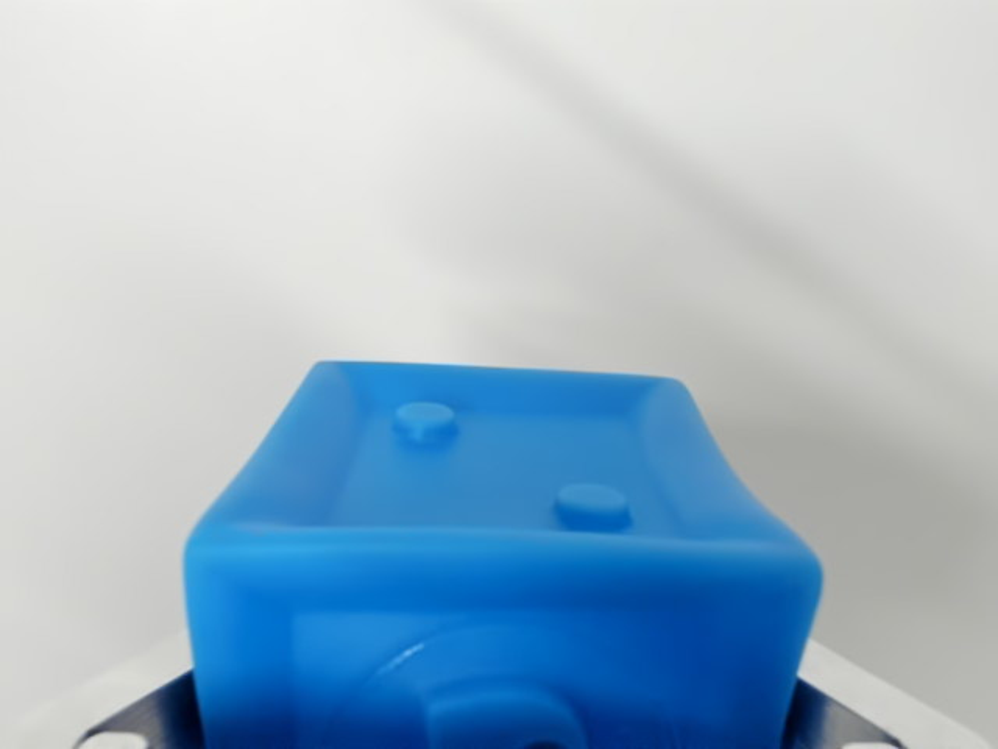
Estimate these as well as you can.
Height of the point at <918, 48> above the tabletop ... 0.000 metres
